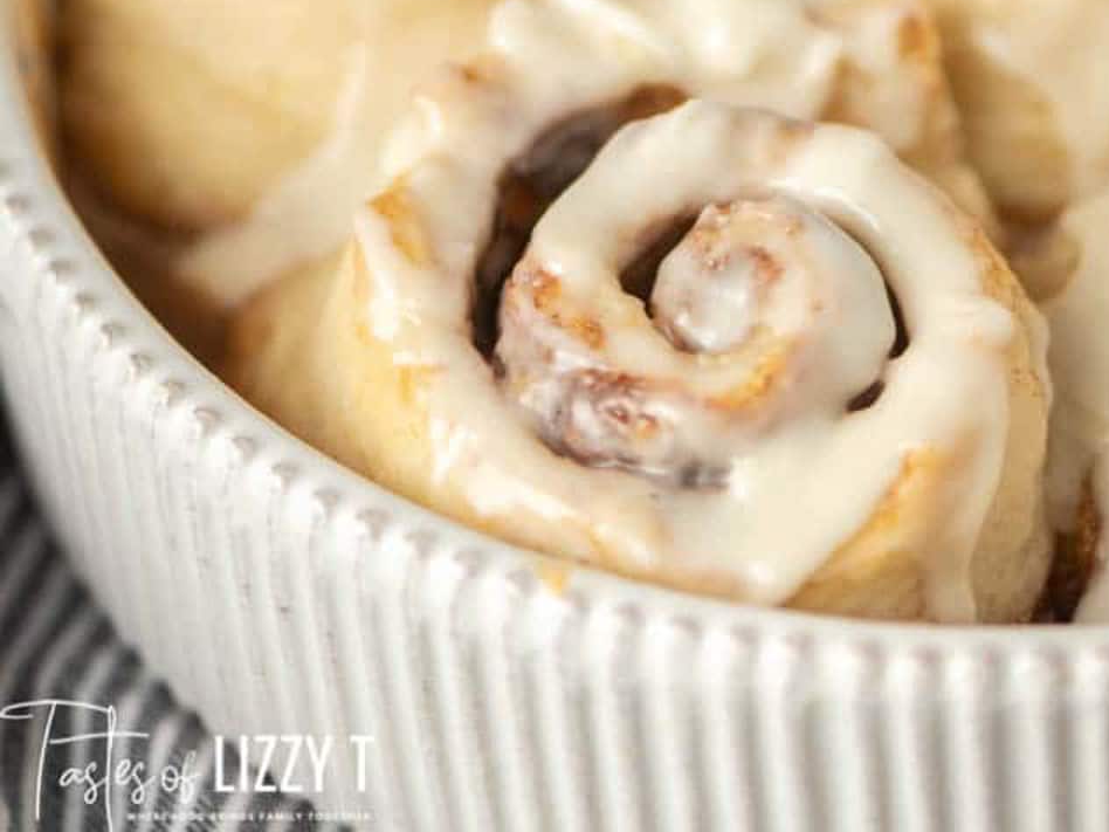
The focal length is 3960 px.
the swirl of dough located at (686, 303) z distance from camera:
14.9 in
